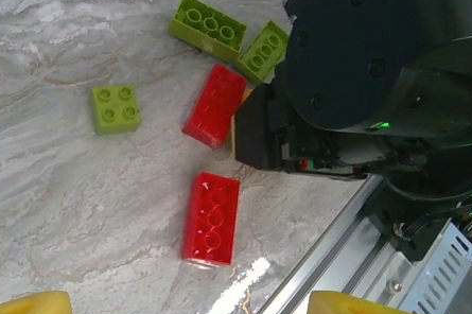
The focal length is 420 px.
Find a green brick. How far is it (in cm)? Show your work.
Position in the image: (207, 29)
Edges: (176, 13), (241, 45)
Span in pixels = √((241 - 176)² + (45 - 13)²) = 72 px
Actual span ≈ 6.3 cm
Distance from the camera = focal length × actual span / span in pixels = 420 × 6.3 / 72 = 36.8 cm
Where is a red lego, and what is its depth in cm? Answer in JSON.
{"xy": [219, 101], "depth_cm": 34.0}
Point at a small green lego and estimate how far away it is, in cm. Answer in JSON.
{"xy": [264, 53], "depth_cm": 38.5}
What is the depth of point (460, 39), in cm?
11.7
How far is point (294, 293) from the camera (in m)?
0.331
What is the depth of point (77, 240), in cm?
29.0
